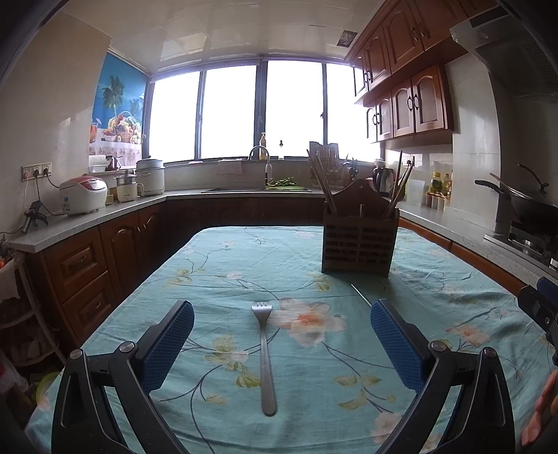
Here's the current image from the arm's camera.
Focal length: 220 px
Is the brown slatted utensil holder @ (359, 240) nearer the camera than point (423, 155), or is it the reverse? Closer: the brown slatted utensil holder @ (359, 240)
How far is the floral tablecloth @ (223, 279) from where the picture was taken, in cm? Depth: 39.4cm.
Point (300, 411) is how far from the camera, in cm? 15.3cm from the camera.
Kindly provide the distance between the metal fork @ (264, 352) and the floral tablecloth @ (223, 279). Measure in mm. That's roughly 195mm.
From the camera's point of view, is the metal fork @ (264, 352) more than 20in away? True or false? false
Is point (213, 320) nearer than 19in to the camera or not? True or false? true
